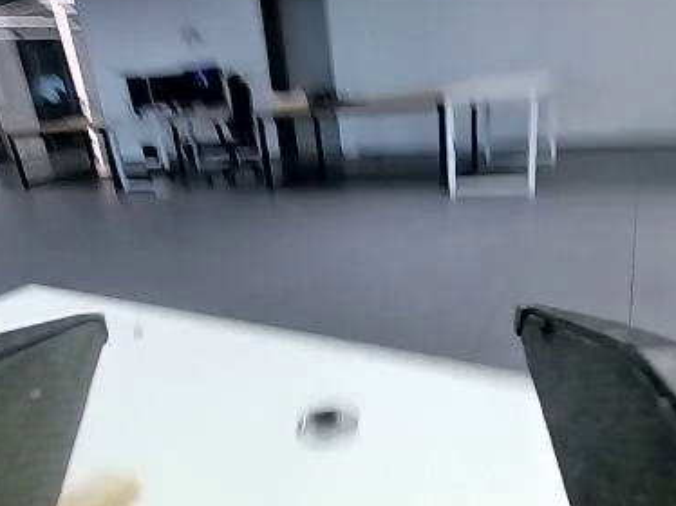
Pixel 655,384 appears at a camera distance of 6.5 centimeters.
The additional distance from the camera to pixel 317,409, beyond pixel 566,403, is 35.9 centimeters.
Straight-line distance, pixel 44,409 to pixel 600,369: 7.8 centimeters.
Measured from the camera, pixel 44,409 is 7.8 centimeters away.
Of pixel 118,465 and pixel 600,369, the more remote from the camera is pixel 118,465.
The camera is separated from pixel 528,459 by 36.7 centimeters.
